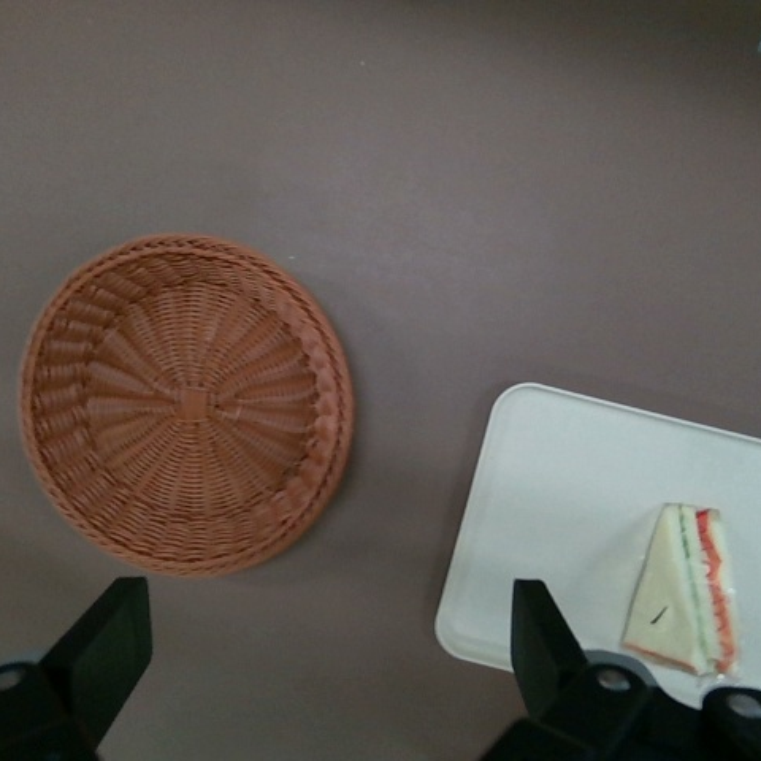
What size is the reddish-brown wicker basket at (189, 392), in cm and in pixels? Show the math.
True size ~ 29.0 cm
Edge pixels: (187, 237), (187, 574)
Apparent size = 574 - 237 = 337 px
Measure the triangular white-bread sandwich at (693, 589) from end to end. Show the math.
True size ~ 14.1 cm
Edge pixels: (675, 665), (714, 509)
Apparent size = sqrt((714 - 675)**2 + (665 - 509)**2) = 161 px
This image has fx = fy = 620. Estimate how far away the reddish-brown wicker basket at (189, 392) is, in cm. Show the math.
Distance = focal length * true size / apparent size = 620 * 29.0 / 337 = 53.4 cm
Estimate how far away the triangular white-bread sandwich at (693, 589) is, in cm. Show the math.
Distance = focal length * true size / apparent size = 620 * 14.1 / 161 = 54.3 cm
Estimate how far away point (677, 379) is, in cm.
55.0
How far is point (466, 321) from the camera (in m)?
0.557
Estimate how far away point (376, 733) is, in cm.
59.0
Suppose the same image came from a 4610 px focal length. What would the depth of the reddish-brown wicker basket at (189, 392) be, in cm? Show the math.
Distance = focal length * true size / apparent size = 4610 * 29.0 / 337 = 396.7 cm
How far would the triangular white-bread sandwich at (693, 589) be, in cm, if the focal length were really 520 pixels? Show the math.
Distance = focal length * true size / apparent size = 520 * 14.1 / 161 = 45.5 cm
